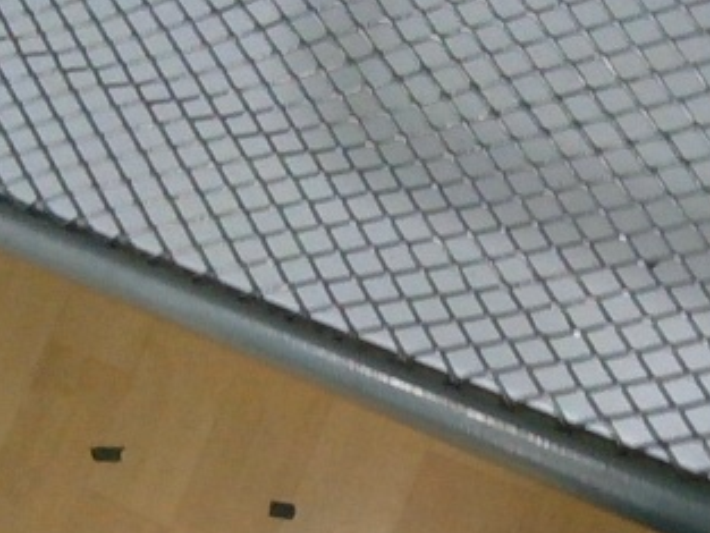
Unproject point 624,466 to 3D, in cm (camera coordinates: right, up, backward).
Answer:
(4.1, -3.0, -13.2)

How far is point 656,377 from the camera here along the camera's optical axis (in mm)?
136

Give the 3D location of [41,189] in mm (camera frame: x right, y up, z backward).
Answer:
(-53, 13, -167)

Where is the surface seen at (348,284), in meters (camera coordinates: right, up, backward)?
(-0.001, -0.003, -0.157)

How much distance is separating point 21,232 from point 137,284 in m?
0.021

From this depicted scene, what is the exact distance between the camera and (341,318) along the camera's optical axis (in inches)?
6.14

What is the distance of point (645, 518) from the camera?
0.128 m

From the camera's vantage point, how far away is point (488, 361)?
146 millimetres

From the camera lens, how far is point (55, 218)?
6.49 inches

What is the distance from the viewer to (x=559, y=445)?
13.8 centimetres

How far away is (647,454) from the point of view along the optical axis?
0.133 metres

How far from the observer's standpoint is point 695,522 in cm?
12.4

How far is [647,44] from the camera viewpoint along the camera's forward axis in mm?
153
